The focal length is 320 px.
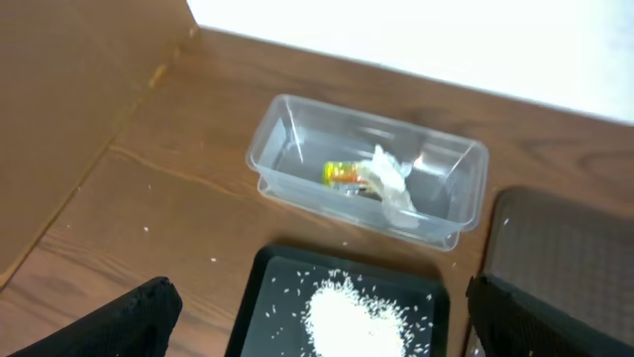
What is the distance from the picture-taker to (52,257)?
20.47 inches

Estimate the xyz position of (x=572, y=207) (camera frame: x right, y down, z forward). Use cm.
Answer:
(39.6, 4.5, 49.9)

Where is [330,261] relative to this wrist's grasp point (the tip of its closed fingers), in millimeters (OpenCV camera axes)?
(17, 88, 381)

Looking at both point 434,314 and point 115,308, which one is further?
point 434,314

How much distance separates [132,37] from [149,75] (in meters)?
0.080

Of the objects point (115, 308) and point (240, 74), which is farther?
point (240, 74)

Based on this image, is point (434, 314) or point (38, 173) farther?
point (38, 173)

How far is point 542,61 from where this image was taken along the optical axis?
523mm

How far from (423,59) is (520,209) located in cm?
31.5

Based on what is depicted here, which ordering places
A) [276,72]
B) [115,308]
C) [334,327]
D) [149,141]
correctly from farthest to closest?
[276,72] > [149,141] > [334,327] > [115,308]

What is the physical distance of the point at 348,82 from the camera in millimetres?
642

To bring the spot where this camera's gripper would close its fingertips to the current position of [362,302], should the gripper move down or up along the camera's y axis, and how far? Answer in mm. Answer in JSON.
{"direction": "down", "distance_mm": 143}

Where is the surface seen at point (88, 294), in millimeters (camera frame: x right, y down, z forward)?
(-357, 178, 491)

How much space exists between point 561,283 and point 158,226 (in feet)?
2.043

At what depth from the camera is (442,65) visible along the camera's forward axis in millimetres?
601

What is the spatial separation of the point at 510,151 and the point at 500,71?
0.469ft

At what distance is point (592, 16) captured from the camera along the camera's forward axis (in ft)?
1.450

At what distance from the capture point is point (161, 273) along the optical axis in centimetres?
49.8

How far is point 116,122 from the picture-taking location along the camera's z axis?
61.2cm

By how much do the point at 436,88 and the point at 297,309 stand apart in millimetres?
473

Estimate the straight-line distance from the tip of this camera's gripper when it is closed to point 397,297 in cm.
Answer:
40.5

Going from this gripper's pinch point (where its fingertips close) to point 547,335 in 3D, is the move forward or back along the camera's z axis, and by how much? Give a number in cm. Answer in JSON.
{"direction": "back", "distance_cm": 3.1}

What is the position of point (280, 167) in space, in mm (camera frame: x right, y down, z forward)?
(-67, -20, 561)

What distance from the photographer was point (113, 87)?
58.4cm

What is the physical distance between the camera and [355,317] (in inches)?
17.71

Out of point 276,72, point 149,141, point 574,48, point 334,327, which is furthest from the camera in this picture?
point 276,72

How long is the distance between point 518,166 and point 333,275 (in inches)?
14.24
